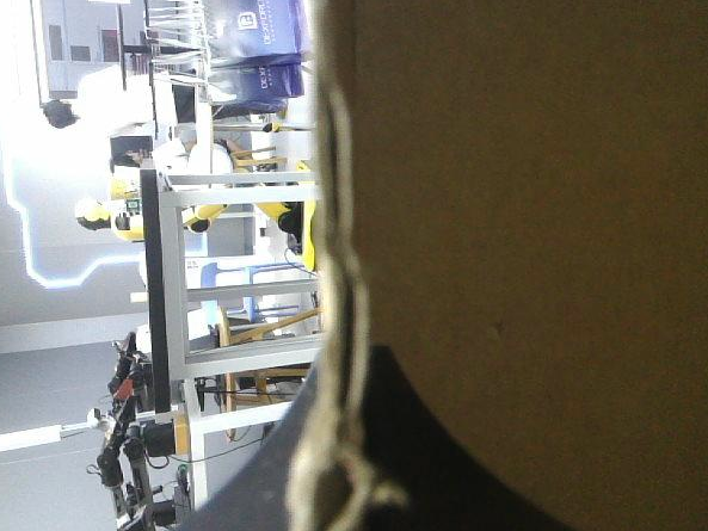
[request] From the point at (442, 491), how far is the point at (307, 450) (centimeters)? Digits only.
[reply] 2.0
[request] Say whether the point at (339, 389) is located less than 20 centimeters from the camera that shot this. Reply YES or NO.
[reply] YES
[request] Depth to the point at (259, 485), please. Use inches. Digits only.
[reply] 2.9
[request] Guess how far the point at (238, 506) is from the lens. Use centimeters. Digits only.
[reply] 6.8
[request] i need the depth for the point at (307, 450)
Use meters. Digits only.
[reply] 0.081
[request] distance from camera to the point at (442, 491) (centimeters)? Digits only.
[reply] 7.1
